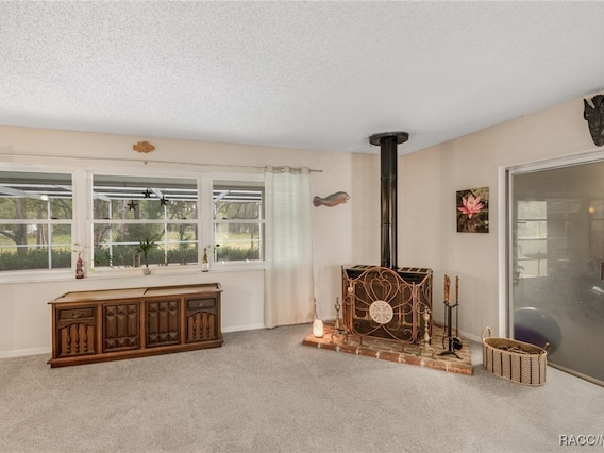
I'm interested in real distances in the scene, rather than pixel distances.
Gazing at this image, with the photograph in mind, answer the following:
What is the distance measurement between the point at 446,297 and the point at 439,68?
7.15 ft

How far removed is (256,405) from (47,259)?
9.74 feet

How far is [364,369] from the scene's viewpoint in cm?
288

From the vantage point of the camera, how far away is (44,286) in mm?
3283

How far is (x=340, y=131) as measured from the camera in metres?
3.44

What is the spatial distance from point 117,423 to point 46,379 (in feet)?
3.85

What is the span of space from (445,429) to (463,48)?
7.95 ft

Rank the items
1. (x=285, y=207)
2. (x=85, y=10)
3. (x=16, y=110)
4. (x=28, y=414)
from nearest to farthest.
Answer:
(x=85, y=10) < (x=28, y=414) < (x=16, y=110) < (x=285, y=207)

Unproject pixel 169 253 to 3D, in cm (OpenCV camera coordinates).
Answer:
(-170, 35, 385)

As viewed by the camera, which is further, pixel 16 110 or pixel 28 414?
pixel 16 110

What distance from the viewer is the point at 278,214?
4.03 metres

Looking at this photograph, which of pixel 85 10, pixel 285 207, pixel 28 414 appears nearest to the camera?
pixel 85 10

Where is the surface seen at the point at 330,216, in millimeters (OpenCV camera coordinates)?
(408, -145, 4413)

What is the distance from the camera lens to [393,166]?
3.53 metres

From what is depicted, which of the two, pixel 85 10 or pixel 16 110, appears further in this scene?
pixel 16 110

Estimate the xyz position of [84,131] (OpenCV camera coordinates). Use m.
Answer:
(-2.46, -1.08, 3.40)

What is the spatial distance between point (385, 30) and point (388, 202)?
2.14m

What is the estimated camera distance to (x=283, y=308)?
13.4 feet

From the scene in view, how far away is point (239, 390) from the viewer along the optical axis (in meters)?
2.51

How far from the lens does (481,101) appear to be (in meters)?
2.63

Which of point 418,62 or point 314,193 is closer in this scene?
point 418,62

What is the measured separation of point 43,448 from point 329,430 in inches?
70.5

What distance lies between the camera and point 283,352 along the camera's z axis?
3.27 metres
